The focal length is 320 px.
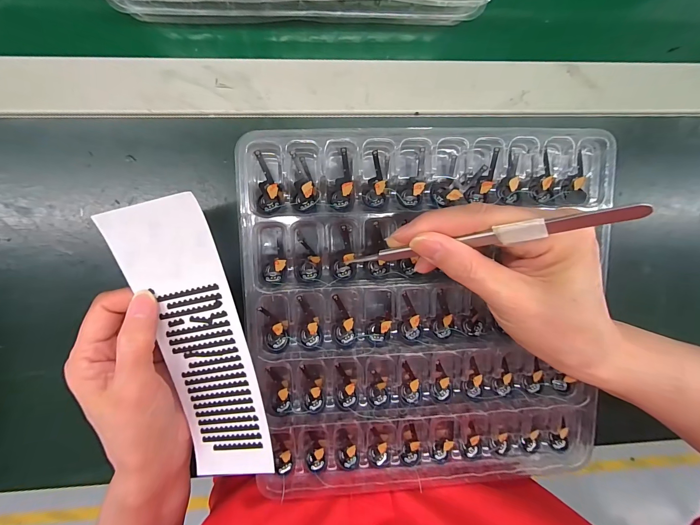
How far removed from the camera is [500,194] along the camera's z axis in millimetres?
236

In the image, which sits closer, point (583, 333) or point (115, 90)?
point (583, 333)

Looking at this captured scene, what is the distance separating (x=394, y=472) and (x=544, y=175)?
256 millimetres

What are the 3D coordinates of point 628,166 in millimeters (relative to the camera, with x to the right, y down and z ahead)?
(239, -84, 286)

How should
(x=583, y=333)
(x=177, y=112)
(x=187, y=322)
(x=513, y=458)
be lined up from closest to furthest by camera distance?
1. (x=583, y=333)
2. (x=187, y=322)
3. (x=177, y=112)
4. (x=513, y=458)

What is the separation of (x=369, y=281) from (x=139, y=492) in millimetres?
204

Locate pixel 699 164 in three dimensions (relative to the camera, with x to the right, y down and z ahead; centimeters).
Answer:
(30.2, -8.5, 29.0)

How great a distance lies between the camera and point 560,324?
0.17 meters

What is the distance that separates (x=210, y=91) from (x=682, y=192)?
0.41 m

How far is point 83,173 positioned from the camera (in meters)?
0.24

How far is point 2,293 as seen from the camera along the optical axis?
0.24 metres

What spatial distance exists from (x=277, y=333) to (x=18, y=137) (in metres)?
0.24

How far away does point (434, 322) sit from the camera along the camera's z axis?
0.25 metres

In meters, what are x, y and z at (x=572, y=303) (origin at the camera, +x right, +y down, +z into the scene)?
(0.108, 0.020, 0.162)

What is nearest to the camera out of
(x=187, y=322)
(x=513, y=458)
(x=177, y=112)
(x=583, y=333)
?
(x=583, y=333)

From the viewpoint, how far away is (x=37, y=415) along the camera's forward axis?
0.28 metres

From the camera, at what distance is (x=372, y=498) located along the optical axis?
0.811 ft

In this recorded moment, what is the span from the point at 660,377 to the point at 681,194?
0.645ft

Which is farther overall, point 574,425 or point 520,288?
point 574,425

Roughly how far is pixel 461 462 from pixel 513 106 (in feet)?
0.94

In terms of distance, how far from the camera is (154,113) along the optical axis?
9.23 inches

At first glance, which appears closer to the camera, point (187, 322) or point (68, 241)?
point (187, 322)

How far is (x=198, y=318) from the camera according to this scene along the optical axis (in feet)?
0.69
